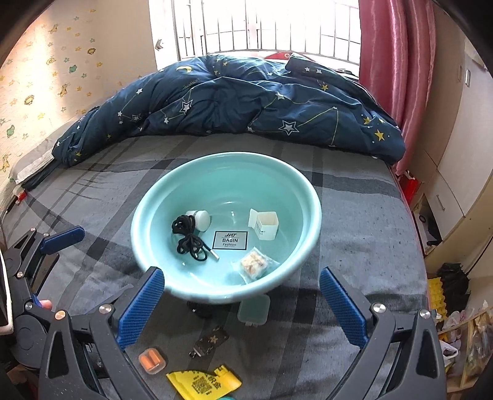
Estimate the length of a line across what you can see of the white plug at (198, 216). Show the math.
True size: about 4.0 cm
Edges: (194, 210), (207, 228)
Size in the image = sqrt((207 - 194)^2 + (228 - 210)^2) = 22 px
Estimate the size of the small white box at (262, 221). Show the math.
True size: about 4.9 cm
Edges: (261, 240), (264, 211)
Size in the image = sqrt((264 - 261)^2 + (240 - 211)^2) = 29 px
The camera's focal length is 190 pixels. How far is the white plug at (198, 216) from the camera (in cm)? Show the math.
Depth = focal length * true size / size in the image = 190 * 4.0 / 22 = 34.5 cm
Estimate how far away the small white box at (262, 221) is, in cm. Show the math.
Depth = focal length * true size / size in the image = 190 * 4.9 / 29 = 32.1 cm
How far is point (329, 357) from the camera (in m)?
0.172
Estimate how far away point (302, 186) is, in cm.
27.3
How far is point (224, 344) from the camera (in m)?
0.209
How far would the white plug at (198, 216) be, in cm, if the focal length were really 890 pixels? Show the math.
Depth = focal length * true size / size in the image = 890 * 4.0 / 22 = 161.8 cm
